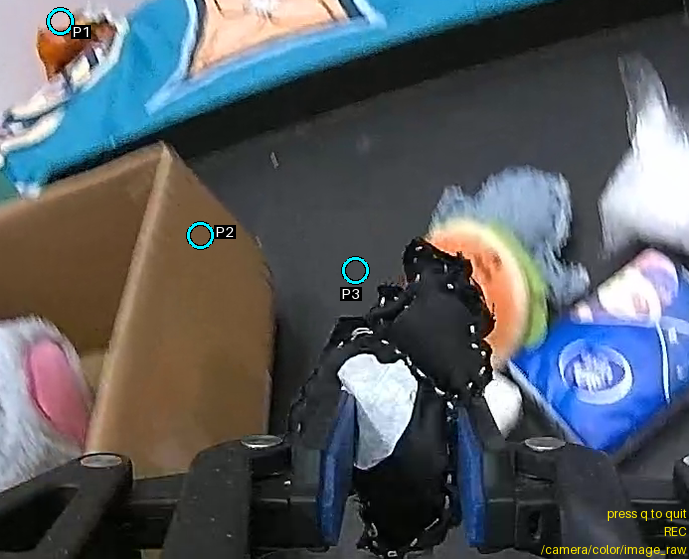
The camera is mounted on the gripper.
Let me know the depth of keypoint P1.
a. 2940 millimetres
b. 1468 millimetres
b

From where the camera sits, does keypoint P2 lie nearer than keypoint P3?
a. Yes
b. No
a

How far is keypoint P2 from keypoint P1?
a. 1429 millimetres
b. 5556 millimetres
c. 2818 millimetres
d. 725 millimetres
a

